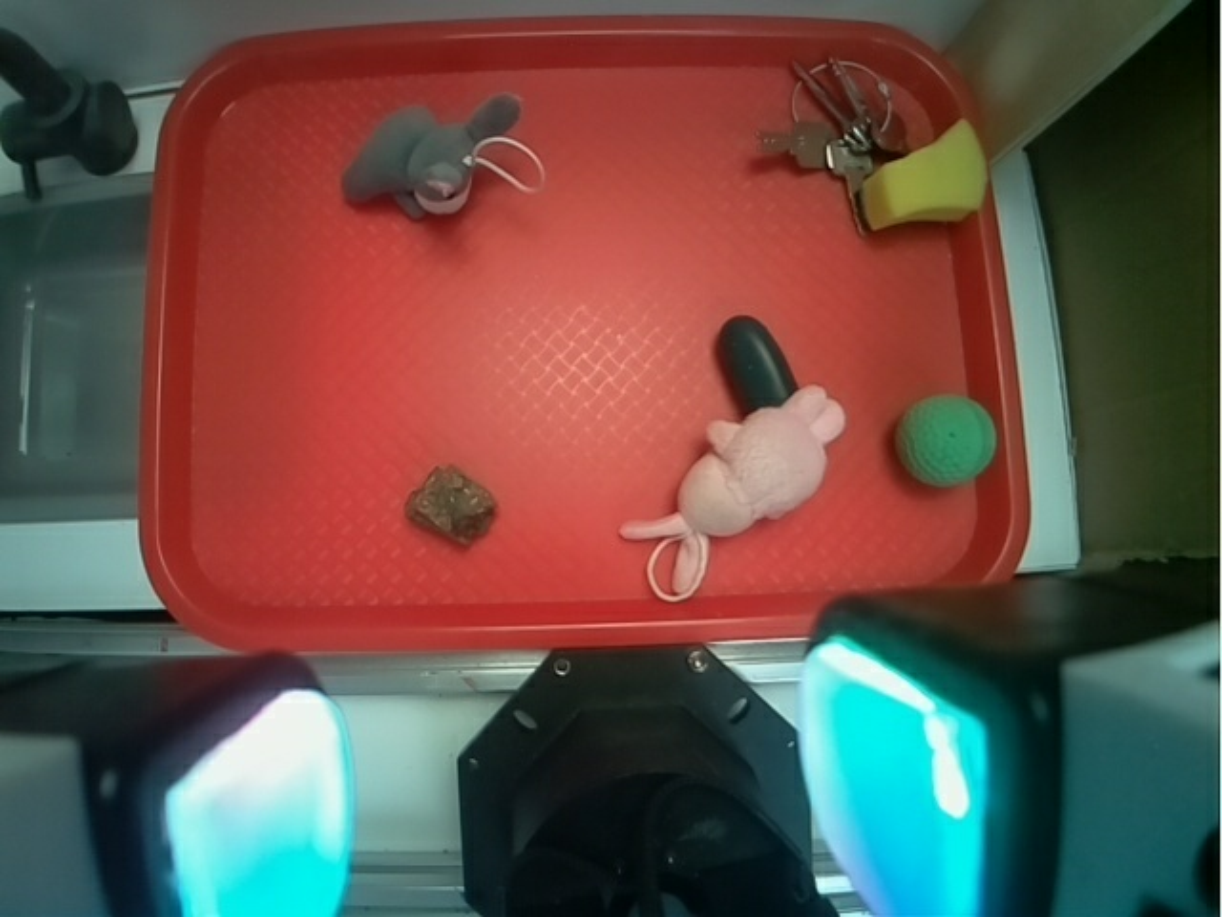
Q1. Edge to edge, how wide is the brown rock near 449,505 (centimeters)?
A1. 3.6cm wide.

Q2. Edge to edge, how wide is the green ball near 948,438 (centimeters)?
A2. 4.6cm wide.

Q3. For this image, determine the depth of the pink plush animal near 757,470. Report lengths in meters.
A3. Looks like 0.271m.

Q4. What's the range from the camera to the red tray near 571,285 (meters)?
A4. Estimated at 0.301m.

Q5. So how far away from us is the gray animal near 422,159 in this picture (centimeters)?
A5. 28.5cm or so.

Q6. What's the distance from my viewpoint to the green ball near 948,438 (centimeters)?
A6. Its depth is about 27.7cm.

